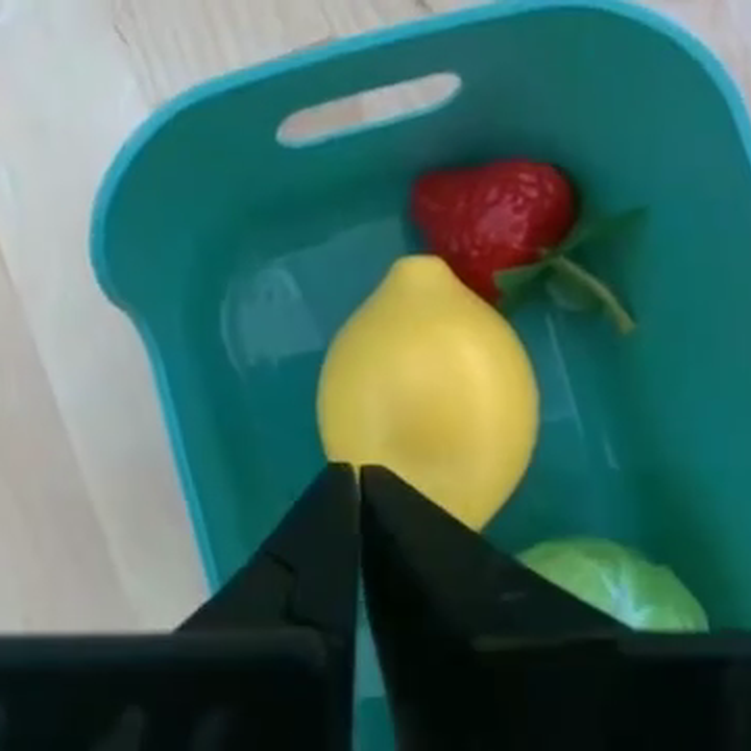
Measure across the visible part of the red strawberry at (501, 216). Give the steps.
True size: about 2.5 cm
Opposite edges: (456, 169), (540, 256)
Size in the image = sqrt((540 - 456)^2 + (256 - 169)^2) = 121 px
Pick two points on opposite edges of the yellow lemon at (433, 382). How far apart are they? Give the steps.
True size: about 4.1 cm
Opposite edges: (336, 335), (535, 432)
Size in the image = sqrt((535 - 336)^2 + (432 - 335)^2) = 221 px
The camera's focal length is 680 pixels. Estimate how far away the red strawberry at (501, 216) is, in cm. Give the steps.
Distance = focal length * true size / size in the image = 680 * 2.5 / 121 = 14.0 cm
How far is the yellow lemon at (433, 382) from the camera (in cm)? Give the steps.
Distance = focal length * true size / size in the image = 680 * 4.1 / 221 = 12.6 cm
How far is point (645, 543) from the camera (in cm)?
14.9
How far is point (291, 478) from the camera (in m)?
0.157
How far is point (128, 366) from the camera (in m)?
0.163
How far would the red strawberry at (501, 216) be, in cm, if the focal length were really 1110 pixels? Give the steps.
Distance = focal length * true size / size in the image = 1110 * 2.5 / 121 = 22.9 cm
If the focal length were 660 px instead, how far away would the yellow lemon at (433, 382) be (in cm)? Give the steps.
Distance = focal length * true size / size in the image = 660 * 4.1 / 221 = 12.2 cm
